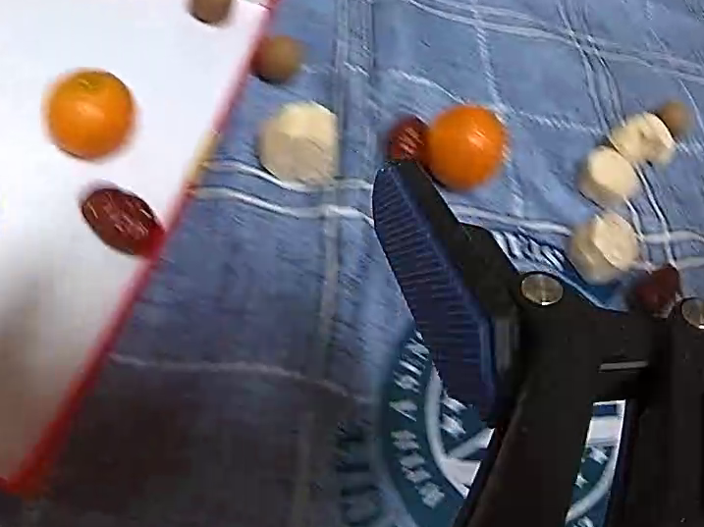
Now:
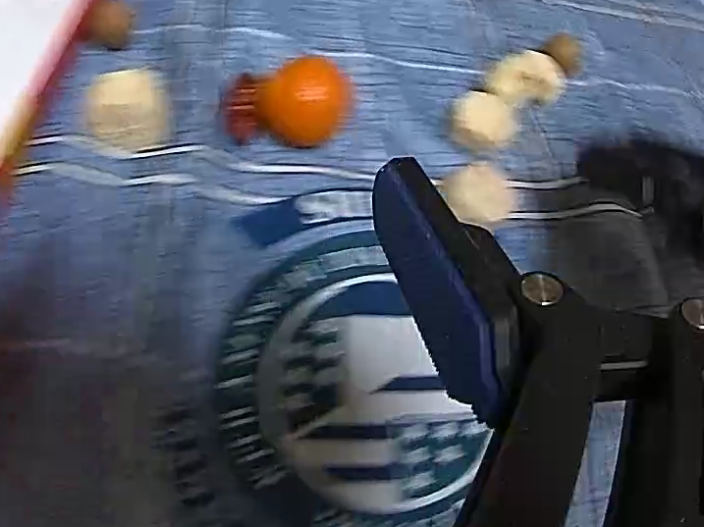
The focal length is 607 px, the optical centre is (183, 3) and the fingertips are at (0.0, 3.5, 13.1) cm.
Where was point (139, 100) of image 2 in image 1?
[310, 135]
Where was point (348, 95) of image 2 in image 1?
[499, 144]
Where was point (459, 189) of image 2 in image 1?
[591, 237]
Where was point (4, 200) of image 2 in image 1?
[184, 223]
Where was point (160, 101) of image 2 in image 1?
[329, 137]
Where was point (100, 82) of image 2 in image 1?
[273, 114]
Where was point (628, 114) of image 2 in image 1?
out of view
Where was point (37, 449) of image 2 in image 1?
[218, 469]
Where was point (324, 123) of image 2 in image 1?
[483, 168]
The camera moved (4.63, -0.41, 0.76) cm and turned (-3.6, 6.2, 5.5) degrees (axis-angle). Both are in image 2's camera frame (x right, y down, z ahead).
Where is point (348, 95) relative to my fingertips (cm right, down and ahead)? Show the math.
Match in image 1: (499, 144)
Lens distortion: too large to triangulate
Depth by eye ~ 22.1 cm
Right of the camera ~ 6.2 cm
Down from the camera ~ 3.5 cm
Offset = (right, down, depth) - fingertips = (6.2, 3.5, 22.1) - (0.0, 3.5, 13.1) = (6.2, 0.0, 9.0) cm
Between the fingers? no
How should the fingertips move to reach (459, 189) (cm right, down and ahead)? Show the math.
Match in image 1: (591, 237)
Lens distortion: too large to triangulate
Depth by eye ~ 19.7 cm
Right of the camera ~ 10.0 cm
Down from the camera ~ 6.8 cm
Offset = (right, down, depth) - fingertips = (10.0, 6.8, 19.7) - (0.0, 3.5, 13.1) = (10.0, 3.3, 6.6) cm
Between the fingers? no
